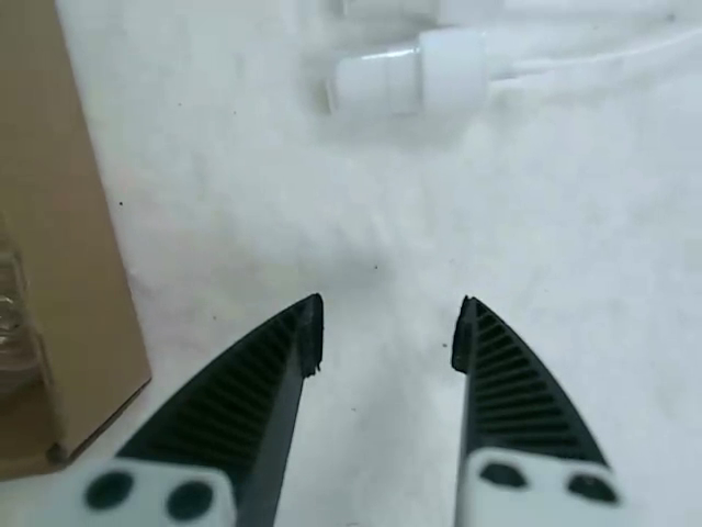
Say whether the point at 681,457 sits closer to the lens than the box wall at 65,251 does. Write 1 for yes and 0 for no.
0
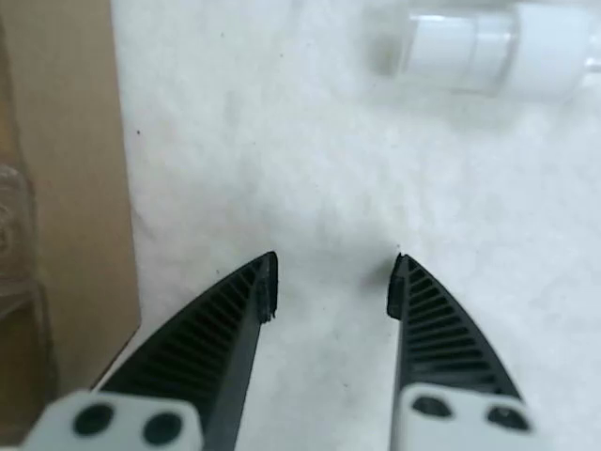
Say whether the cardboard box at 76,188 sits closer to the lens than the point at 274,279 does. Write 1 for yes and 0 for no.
1
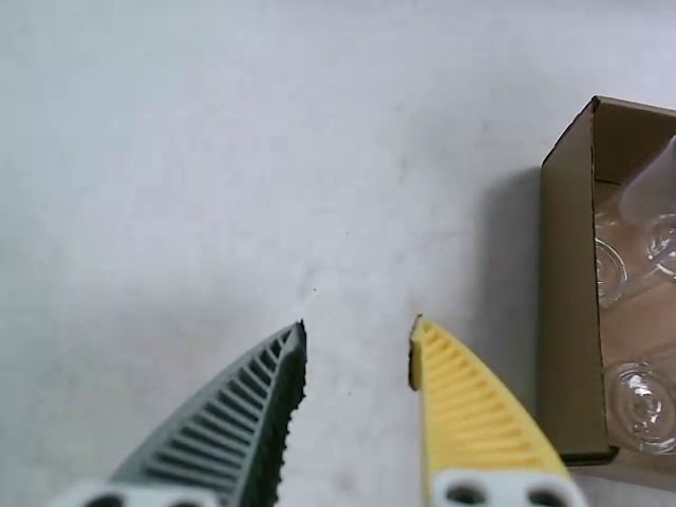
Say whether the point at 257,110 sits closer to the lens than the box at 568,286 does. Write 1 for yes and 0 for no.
0
